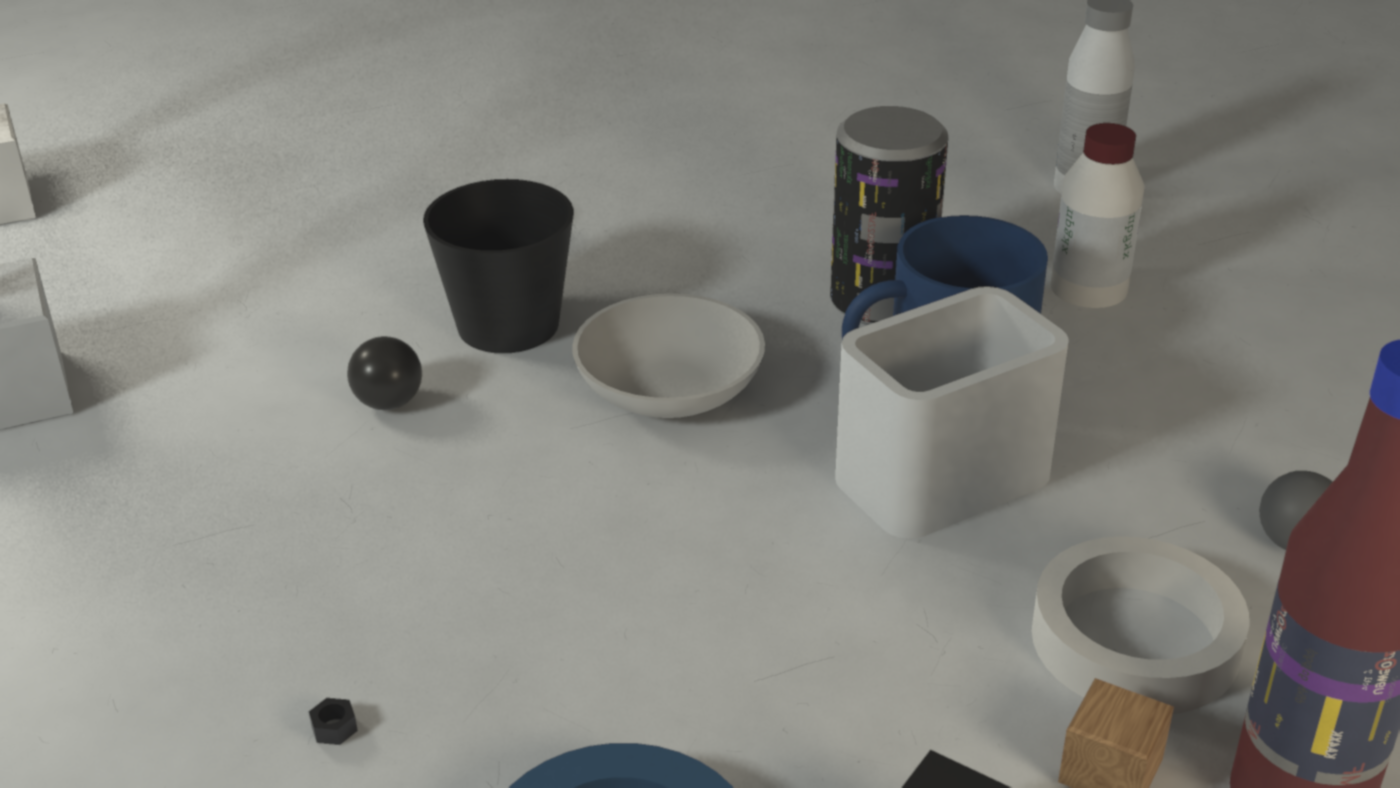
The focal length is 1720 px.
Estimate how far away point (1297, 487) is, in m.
0.868
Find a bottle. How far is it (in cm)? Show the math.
Position in the image: (1098, 220)
Opposite edges: (1087, 306), (1111, 123)
Apparent size = √((1111 - 1087)² + (306 - 123)²) = 185 px
Physical size ≈ 11.5 cm
Distance from the camera = focal length · physical size / apparent size = 1720 · 11.5 / 185 = 106.9 cm
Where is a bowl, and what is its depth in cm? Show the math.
Position in the image: (668, 354)
Opposite edges: (573, 355), (762, 355)
Apparent size = 762 - 573 = 189 px
Physical size ≈ 11.0 cm
Distance from the camera = focal length · physical size / apparent size = 1720 · 11.0 / 189 = 100.1 cm
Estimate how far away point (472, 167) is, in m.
1.241
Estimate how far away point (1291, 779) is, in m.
0.716
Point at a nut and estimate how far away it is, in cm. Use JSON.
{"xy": [330, 713], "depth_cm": 79.7}
